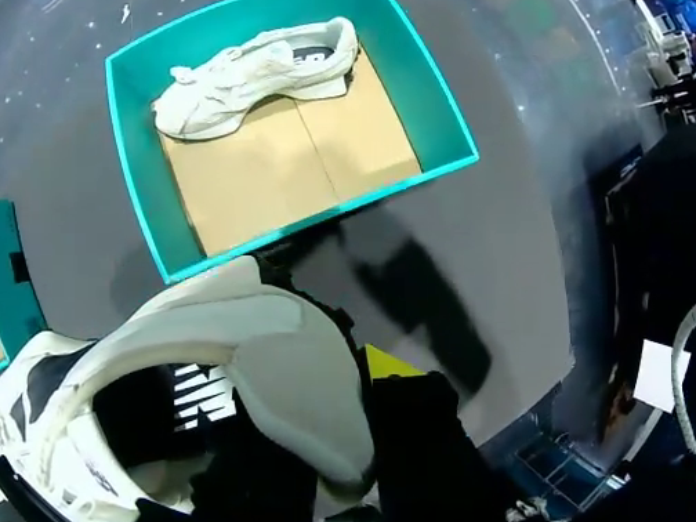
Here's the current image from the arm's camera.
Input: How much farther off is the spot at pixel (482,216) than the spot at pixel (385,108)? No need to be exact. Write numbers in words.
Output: Six centimetres
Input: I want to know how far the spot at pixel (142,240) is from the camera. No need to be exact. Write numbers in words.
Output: Thirty-six centimetres
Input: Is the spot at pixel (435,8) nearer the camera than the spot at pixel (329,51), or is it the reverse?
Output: The spot at pixel (329,51)
